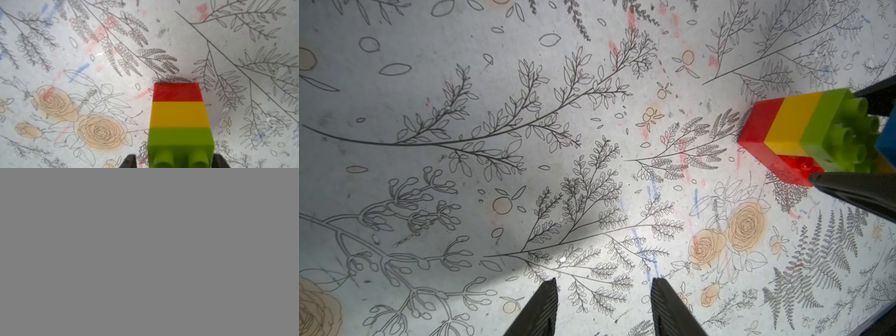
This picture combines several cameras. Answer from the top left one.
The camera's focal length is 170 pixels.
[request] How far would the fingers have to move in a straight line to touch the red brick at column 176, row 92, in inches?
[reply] 1.5 in
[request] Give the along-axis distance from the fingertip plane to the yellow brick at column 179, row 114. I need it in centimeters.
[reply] 1.1 cm
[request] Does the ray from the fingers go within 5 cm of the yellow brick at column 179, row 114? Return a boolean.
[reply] True
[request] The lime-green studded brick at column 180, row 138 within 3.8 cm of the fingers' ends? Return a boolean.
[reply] True
